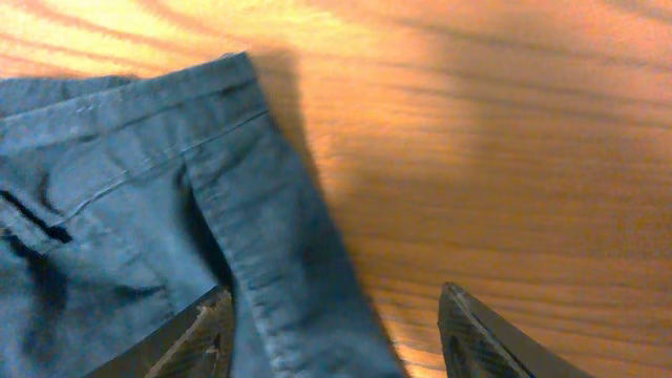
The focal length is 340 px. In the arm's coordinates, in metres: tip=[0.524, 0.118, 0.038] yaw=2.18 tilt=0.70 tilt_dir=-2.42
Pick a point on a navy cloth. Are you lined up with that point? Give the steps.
Navy cloth: at (162, 205)
Going straight down, the gripper lands at: (344, 301)
Error right in the picture: about -0.081 m
Error up in the picture: about 0.041 m
Picture right, in the arm's axes = (cos(yaw), sin(yaw)) = (cos(2.18), sin(2.18)) = (-0.572, 0.820)
Picture up, in the arm's axes = (-sin(yaw), cos(yaw)) = (-0.820, -0.572)
Move = error right * picture right + error up * picture up = -0.081 * (-0.572, 0.820) + 0.041 * (-0.820, -0.572) = (0.013, -0.090) m
New position = tip + move = (0.524, 0.118) + (0.013, -0.090) = (0.537, 0.028) m
Length of the move = sqrt(0.013^2 + (-0.090)^2) = 0.091 m
Lined up (within 0.02 m)? 0.091 >= 0.02, so no
